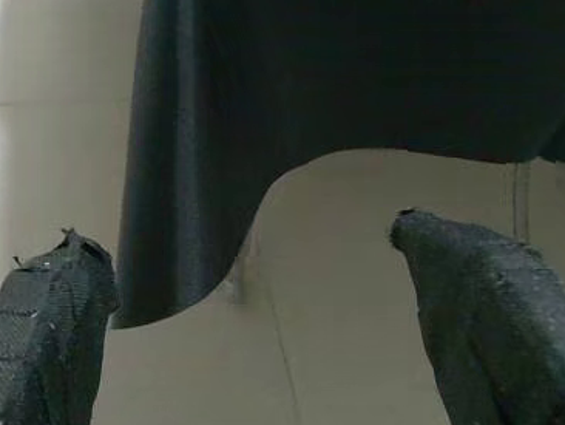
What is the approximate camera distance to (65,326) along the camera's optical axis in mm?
76

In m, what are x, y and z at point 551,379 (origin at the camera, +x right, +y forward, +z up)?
(0.027, 0.069, -0.017)

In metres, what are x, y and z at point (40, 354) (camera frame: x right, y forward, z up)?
(-0.027, 0.069, -0.016)

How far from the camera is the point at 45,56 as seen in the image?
90.5 cm

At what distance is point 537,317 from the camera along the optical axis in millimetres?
74

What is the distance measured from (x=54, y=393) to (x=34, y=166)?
82.1 cm

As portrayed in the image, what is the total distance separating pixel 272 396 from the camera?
2.561ft

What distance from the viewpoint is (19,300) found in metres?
0.077

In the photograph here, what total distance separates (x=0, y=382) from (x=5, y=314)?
0.042 feet

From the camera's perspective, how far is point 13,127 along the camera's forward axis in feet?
2.764

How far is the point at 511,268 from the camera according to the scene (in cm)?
8.2

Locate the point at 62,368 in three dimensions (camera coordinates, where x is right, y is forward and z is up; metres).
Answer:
(-0.027, 0.075, -0.019)

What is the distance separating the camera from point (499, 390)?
0.253 ft

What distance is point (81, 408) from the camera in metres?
0.083
